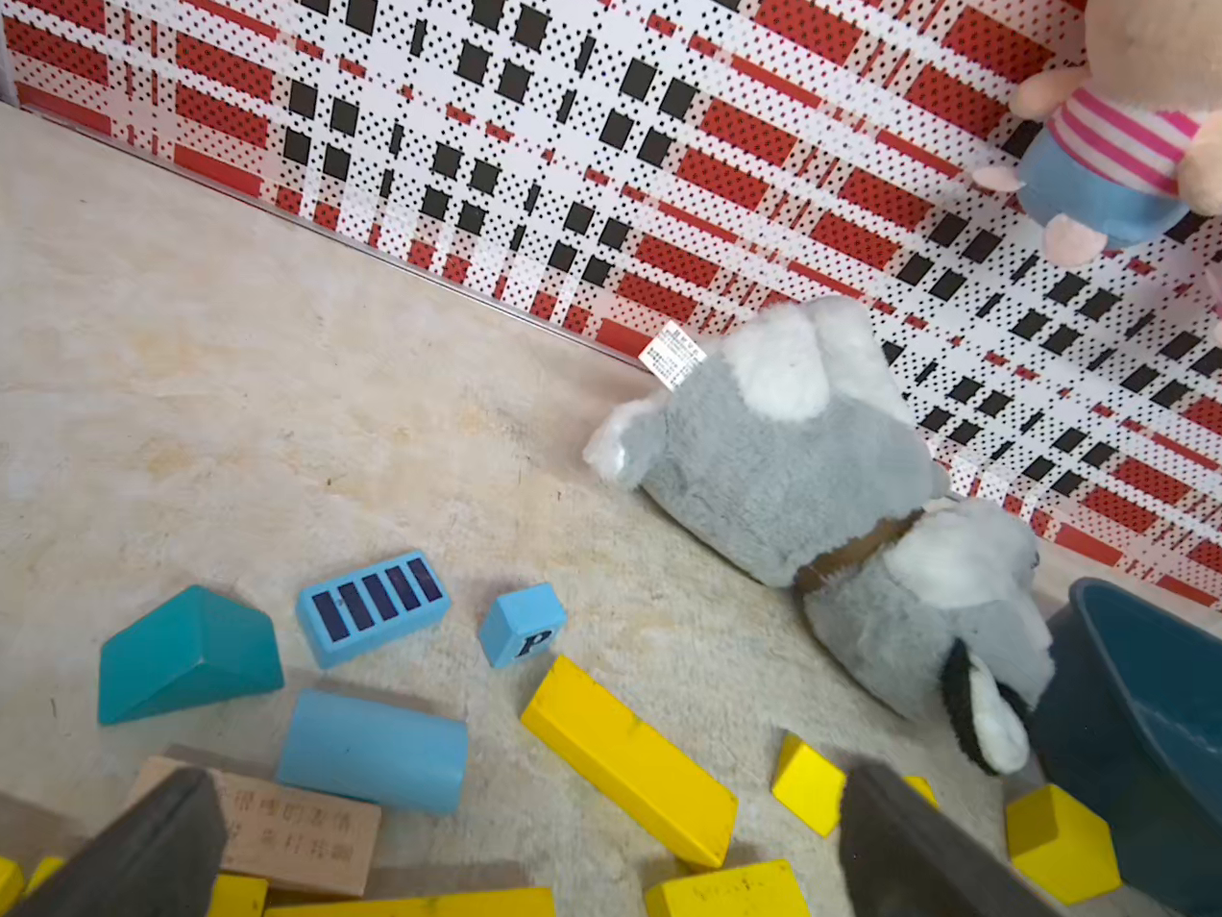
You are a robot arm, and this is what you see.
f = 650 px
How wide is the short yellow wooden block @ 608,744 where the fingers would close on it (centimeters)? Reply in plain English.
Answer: Probably around 3.1 cm.
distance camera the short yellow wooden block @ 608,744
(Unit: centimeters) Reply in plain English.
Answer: Approximately 26.1 cm.
